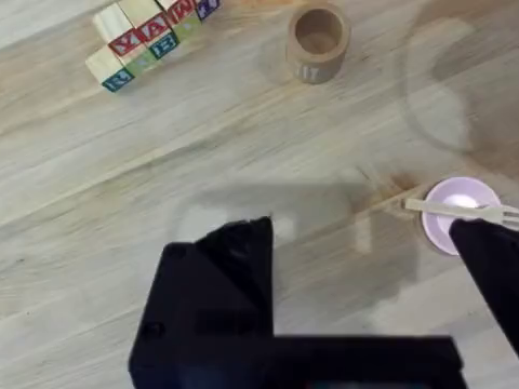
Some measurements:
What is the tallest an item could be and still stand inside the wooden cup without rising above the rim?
Approx. 4.5 cm.
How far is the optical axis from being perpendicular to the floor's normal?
Approx. 84 deg.
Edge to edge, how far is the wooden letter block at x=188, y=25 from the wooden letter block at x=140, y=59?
Approx. 3.1 cm.
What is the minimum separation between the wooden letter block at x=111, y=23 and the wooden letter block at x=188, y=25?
Approx. 3.3 cm.
